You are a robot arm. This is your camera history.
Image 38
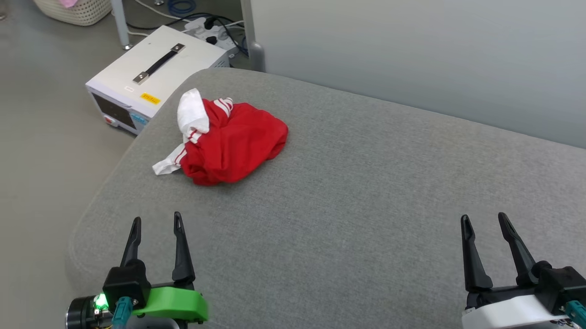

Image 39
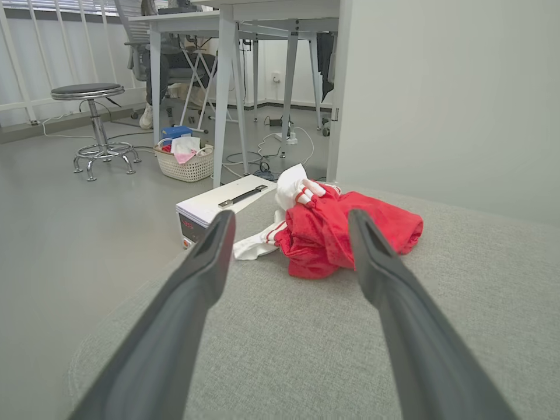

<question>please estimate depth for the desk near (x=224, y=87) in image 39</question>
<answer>about 108 cm</answer>
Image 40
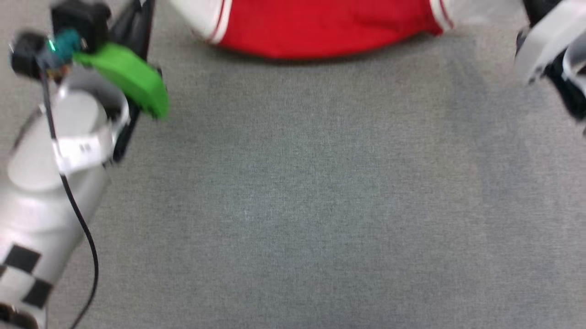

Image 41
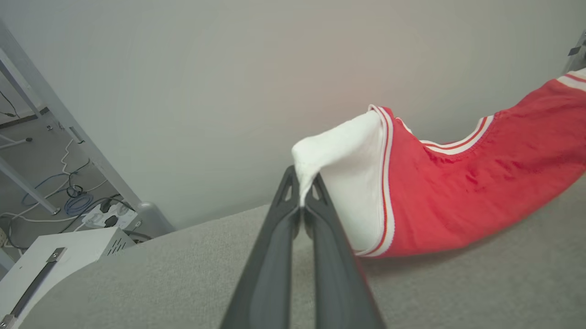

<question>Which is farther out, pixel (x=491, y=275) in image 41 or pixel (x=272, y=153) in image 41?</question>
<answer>pixel (x=272, y=153) in image 41</answer>
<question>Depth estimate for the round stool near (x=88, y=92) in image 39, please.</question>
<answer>about 132 cm</answer>
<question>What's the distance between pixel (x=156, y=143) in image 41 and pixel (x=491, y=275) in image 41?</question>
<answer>about 52 cm</answer>
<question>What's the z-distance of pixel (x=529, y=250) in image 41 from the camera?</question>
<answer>about 20 cm</answer>
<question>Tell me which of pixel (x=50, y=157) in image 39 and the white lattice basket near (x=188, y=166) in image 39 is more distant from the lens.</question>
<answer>pixel (x=50, y=157) in image 39</answer>
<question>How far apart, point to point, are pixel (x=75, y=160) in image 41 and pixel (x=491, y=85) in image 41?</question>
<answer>about 189 cm</answer>
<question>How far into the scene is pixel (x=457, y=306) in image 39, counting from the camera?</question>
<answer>about 28 cm</answer>
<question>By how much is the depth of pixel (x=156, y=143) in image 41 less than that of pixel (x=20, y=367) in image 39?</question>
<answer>18 cm</answer>
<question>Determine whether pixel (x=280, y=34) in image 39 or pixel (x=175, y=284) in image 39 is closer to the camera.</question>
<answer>pixel (x=175, y=284) in image 39</answer>
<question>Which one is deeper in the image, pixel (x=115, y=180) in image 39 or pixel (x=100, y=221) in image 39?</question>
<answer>pixel (x=115, y=180) in image 39</answer>
